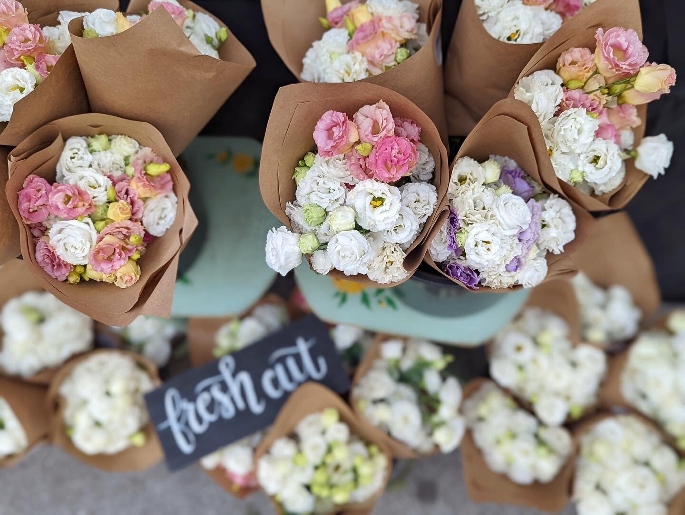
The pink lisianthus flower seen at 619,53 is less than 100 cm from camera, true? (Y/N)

Y

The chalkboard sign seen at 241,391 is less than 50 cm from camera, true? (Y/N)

N

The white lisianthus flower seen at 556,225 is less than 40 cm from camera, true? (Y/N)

N

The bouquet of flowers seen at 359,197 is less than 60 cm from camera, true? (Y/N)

N

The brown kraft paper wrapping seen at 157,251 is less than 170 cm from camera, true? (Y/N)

Y

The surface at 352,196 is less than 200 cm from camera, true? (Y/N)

Y

